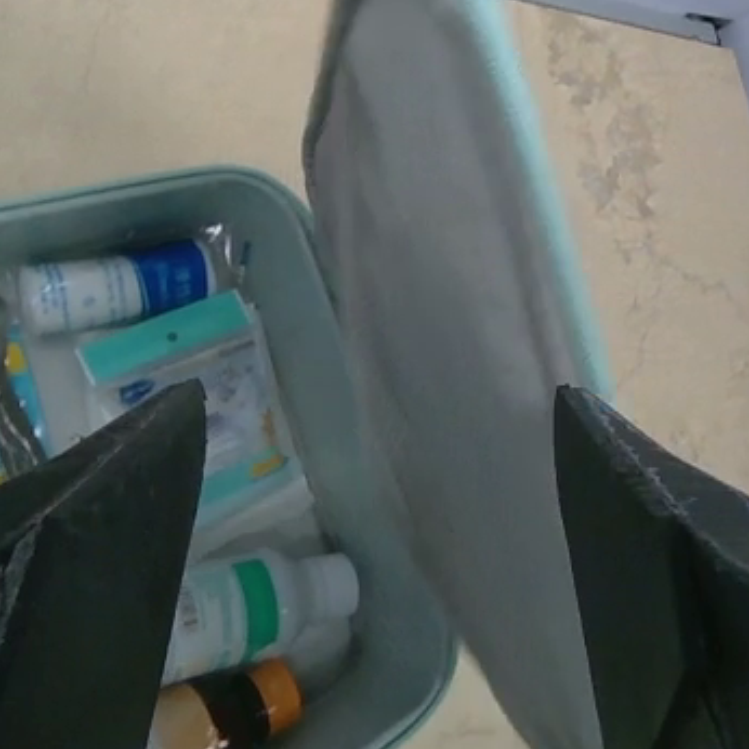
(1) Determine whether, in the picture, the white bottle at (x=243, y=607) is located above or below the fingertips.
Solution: below
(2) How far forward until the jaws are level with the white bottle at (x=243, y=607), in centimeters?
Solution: around 4.6cm
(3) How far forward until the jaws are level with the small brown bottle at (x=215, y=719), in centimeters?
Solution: around 0.7cm
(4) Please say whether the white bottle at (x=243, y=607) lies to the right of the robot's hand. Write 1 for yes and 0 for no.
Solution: 0
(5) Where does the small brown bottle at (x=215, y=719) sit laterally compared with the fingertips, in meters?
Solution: left by 0.075m
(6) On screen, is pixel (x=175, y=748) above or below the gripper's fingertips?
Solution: below
